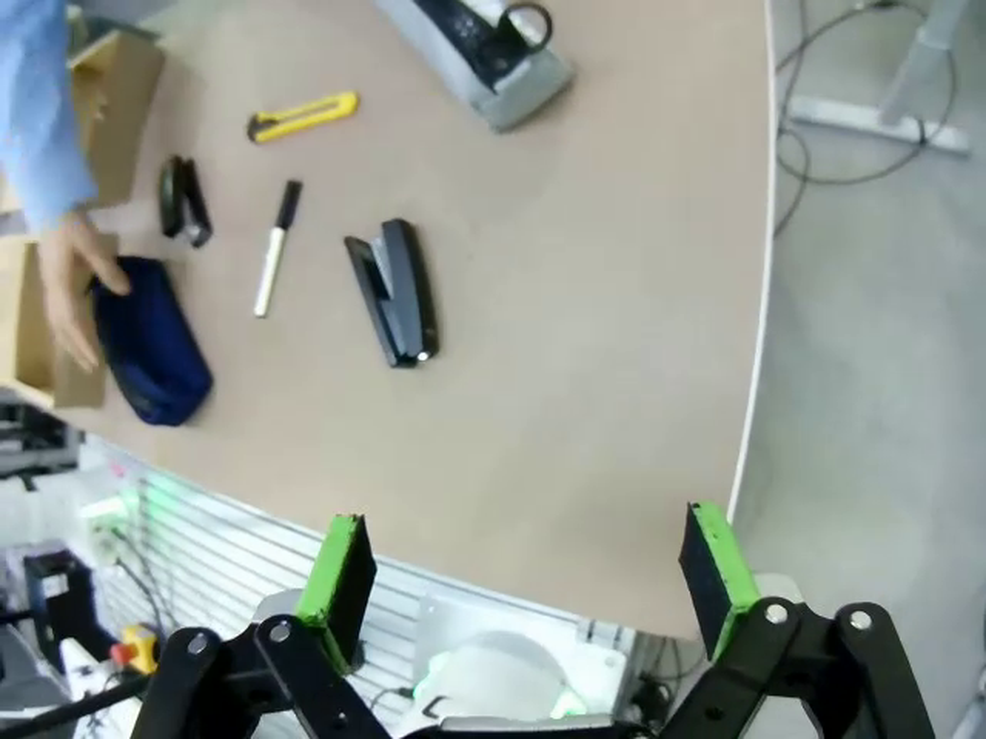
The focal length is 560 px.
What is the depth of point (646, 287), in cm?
38.5
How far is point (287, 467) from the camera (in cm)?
51.5
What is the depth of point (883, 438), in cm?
101.3
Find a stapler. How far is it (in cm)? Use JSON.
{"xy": [393, 290], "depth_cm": 43.3}
